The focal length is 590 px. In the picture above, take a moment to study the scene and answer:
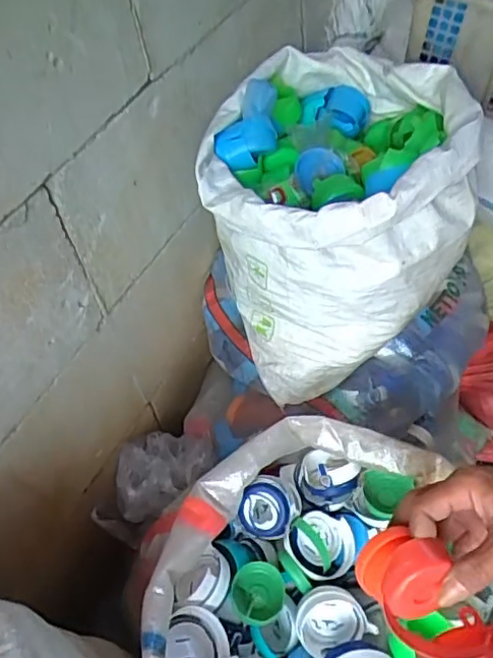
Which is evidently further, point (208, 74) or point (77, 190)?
point (208, 74)

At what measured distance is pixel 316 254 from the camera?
60.2 centimetres

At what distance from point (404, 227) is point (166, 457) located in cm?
47.6

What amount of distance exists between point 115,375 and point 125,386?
3.8 centimetres

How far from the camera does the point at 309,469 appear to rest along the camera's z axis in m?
0.698

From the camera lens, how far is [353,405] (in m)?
0.741

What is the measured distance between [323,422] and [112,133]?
0.395 meters

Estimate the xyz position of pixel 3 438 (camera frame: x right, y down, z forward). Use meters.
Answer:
(-0.263, 0.119, 0.637)

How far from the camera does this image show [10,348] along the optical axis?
60.7 cm

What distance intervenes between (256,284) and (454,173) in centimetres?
23.6

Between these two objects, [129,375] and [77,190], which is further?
[129,375]

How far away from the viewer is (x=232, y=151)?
68.3 cm

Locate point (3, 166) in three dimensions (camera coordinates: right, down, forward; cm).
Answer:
(-22.3, -14.9, 53.9)

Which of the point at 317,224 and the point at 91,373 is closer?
the point at 317,224

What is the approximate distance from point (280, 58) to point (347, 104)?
0.101 metres

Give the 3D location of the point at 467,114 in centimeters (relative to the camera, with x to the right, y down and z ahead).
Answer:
(22.6, -22.0, 61.0)

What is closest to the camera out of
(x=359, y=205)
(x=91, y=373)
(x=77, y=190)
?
(x=359, y=205)

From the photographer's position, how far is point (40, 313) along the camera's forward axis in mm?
630

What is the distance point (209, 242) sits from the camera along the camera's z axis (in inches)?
35.64

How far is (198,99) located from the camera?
0.770m

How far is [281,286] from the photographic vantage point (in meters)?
0.646

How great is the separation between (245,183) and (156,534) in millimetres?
422

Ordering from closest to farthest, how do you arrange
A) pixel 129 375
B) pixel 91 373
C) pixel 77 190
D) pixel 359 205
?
pixel 359 205 → pixel 77 190 → pixel 91 373 → pixel 129 375
